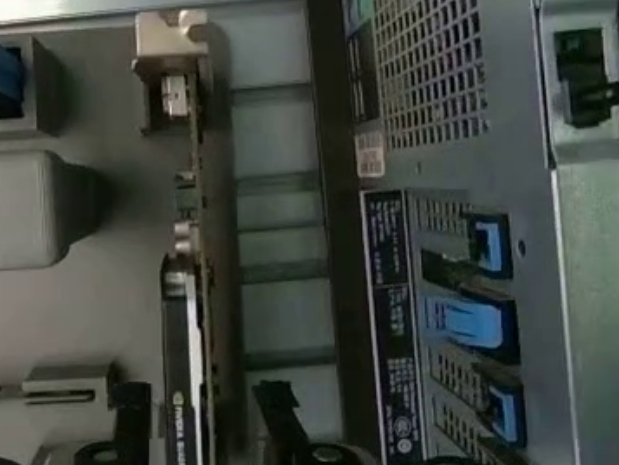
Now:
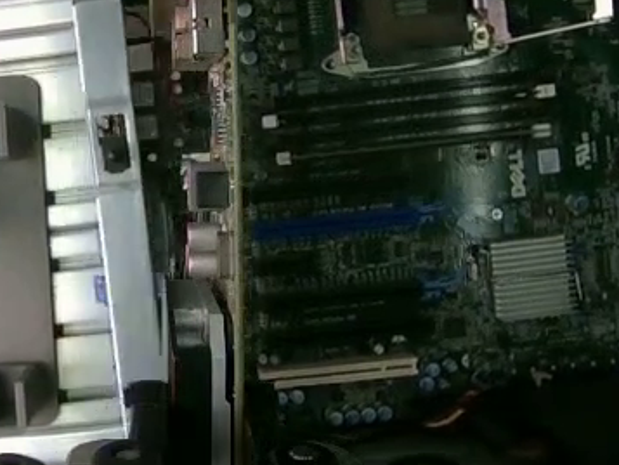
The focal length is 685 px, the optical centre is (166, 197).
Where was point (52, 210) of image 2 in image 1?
[244, 203]
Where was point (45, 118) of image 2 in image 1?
[235, 82]
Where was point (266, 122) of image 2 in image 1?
hidden
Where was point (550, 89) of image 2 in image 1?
out of view
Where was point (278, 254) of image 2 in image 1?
hidden
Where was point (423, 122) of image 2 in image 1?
out of view
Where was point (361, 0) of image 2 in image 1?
out of view
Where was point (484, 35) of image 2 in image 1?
out of view
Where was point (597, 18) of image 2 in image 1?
out of view
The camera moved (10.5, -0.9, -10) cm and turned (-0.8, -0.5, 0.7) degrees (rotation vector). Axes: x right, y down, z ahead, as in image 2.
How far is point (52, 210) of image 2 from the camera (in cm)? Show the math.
Same point in image 1: (244, 203)
Lens distortion: small
Without the rotation = (244, 203) rotated by (0.8, 0.5, -0.7) degrees = (250, 192)
Parallax in x = 250 - 52 = 198 px
Pixels from centre = 250 - 166 = 84 px
Depth = (focal length · move right - pixels from centre · move ahead) / parallax = (685 · 10.5 - 84 · (-10)) / 198 = (7192.5 - (-840)) / 198 = 8032.5 / 198 = 40.6 cm
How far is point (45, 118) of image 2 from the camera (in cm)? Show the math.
Same point in image 1: (235, 82)
Lens distortion: small
Without the rotation = (235, 82) rotated by (0.8, 0.5, -0.7) degrees = (240, 71)
Parallax in x = 240 - 45 = 195 px
Pixels from centre = 240 - 166 = 74 px
Depth = (focal length · move right - pixels from centre · move ahead) / parallax = (685 · 10.5 - 74 · (-10)) / 195 = (7192.5 - (-740)) / 195 = 7932.5 / 195 = 40.7 cm
